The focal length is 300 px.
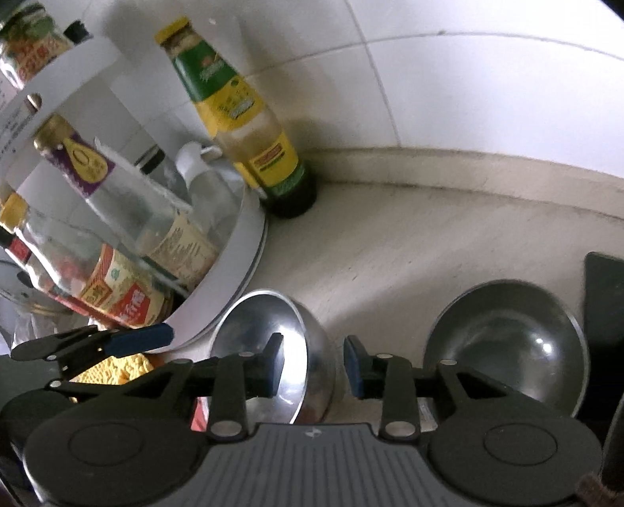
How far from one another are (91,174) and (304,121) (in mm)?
234

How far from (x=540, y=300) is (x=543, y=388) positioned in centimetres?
5.7

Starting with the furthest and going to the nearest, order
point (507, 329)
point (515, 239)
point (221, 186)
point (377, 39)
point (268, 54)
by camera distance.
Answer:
point (221, 186)
point (268, 54)
point (515, 239)
point (377, 39)
point (507, 329)

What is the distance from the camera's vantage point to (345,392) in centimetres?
21.8

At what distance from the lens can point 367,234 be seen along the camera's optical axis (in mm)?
303

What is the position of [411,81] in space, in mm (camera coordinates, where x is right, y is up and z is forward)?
(88, 156, 223)

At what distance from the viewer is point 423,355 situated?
160 millimetres

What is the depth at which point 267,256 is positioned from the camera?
1.134ft

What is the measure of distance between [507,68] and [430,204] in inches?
6.48

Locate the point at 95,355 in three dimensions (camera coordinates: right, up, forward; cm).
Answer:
(-15.0, -6.7, 15.5)

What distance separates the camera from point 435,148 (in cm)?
27.4

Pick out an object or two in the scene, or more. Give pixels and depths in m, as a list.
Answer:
- green-and-yellow-labelled bottle (246,128): 0.266 m
- white round rack (230,267): 0.300 m
- tiled wall (469,76): 0.191 m

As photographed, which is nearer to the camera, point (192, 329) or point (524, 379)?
point (524, 379)

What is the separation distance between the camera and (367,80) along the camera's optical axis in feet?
0.80

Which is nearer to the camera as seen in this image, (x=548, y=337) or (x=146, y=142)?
(x=548, y=337)

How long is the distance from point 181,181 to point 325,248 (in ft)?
0.87

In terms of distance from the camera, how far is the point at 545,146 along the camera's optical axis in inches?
7.81

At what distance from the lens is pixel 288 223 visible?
0.36m
